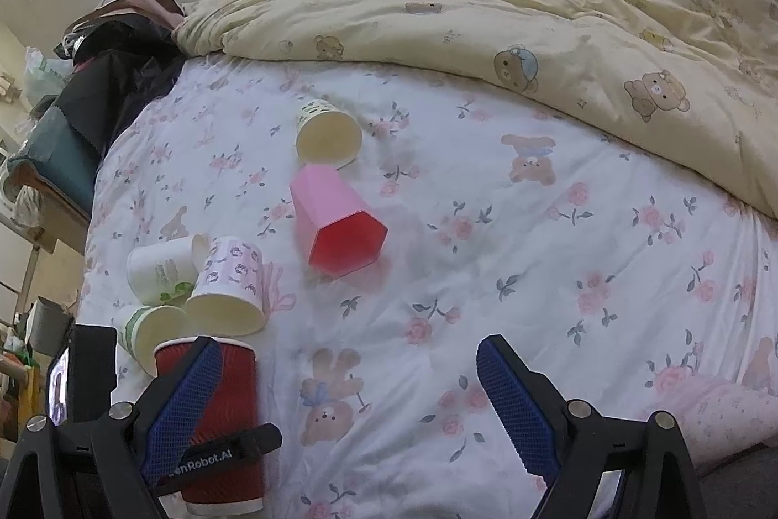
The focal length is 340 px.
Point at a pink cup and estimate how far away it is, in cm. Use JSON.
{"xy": [340, 234], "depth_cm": 26.0}
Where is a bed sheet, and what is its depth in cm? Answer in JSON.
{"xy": [634, 283], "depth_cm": 18.2}
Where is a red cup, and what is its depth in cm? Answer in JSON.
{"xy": [229, 493], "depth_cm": 17.6}
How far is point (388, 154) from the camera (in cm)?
34.3
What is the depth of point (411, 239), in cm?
28.4
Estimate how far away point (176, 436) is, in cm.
7.5
